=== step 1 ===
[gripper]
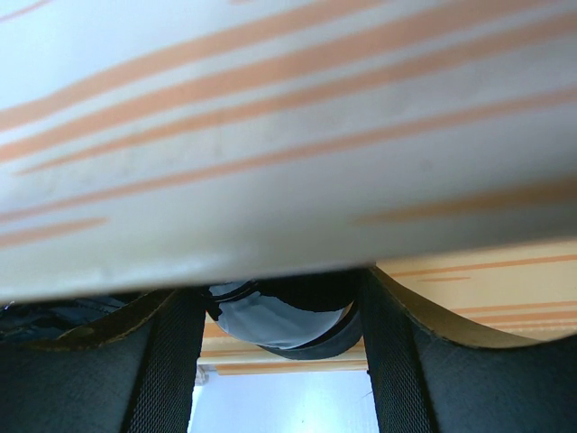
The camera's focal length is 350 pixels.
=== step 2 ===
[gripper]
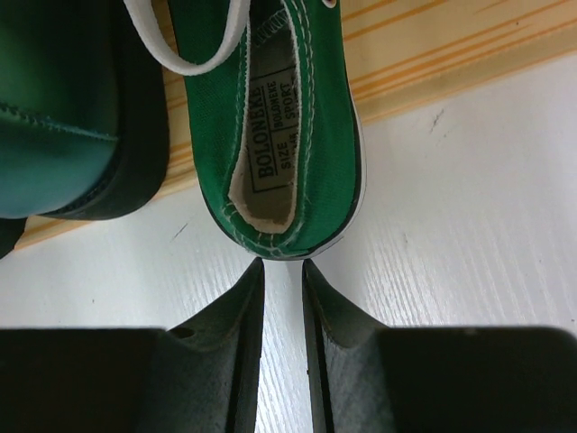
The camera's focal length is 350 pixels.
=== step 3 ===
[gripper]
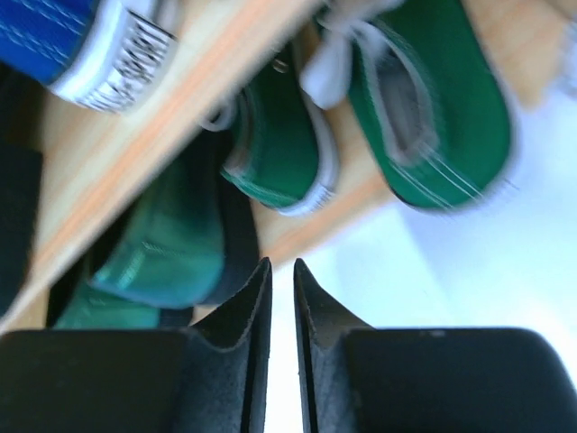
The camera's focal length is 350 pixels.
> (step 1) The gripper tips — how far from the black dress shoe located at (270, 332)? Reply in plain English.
It's 29 millimeters.
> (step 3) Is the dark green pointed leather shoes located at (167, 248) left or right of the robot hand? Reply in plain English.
Hmm, left.
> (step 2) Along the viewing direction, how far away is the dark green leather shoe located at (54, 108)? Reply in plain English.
Depth: 113 millimeters.
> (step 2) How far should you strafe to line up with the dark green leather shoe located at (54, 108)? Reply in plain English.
For the dark green leather shoe located at (54, 108): 73 millimeters left.
